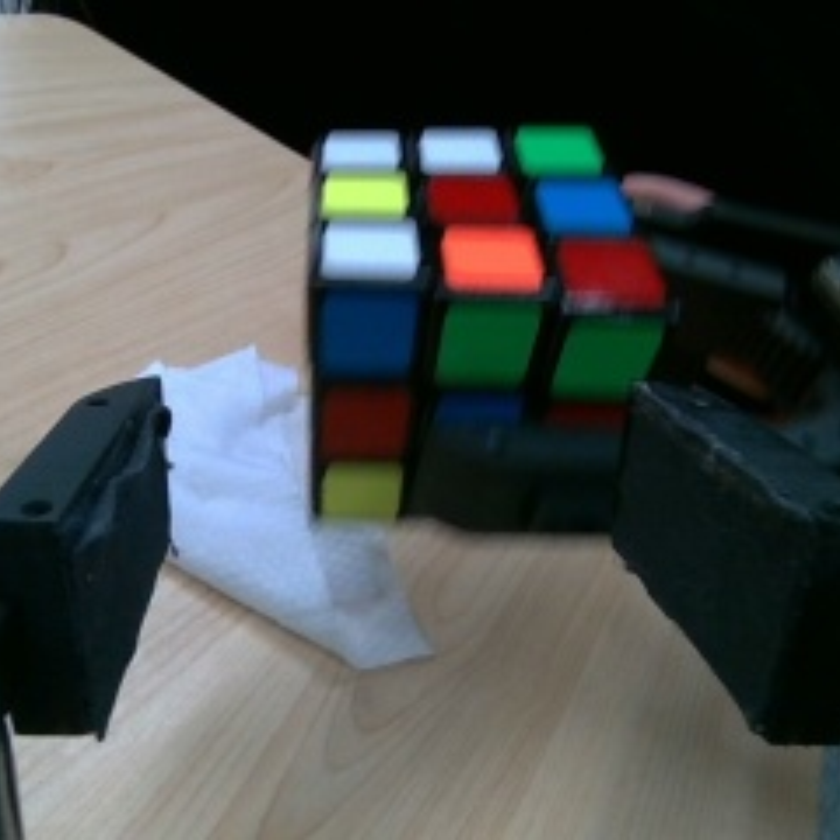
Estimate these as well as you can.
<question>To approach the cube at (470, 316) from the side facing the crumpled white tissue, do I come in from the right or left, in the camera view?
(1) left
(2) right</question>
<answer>(1) left</answer>
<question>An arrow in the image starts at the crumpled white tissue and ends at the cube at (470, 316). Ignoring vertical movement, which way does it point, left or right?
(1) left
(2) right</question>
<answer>(2) right</answer>
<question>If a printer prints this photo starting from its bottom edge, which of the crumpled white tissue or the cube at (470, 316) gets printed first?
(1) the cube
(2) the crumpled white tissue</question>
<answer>(2) the crumpled white tissue</answer>
